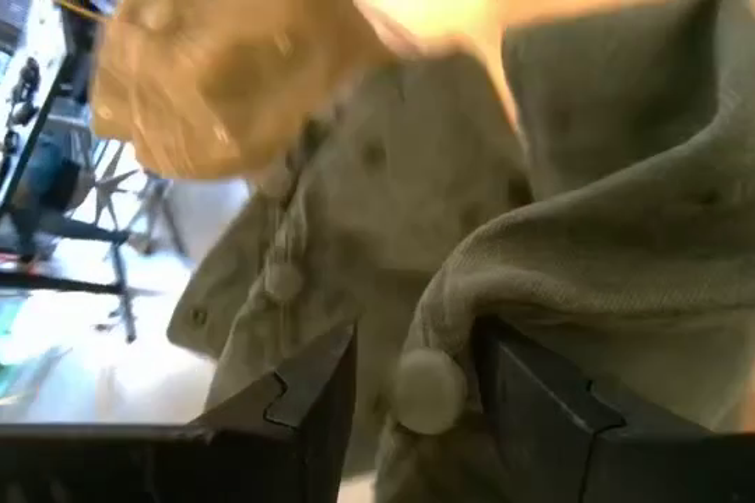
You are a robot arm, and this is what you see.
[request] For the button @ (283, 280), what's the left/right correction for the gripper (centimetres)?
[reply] left 4.8 centimetres
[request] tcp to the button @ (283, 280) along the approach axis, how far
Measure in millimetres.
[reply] 68 millimetres
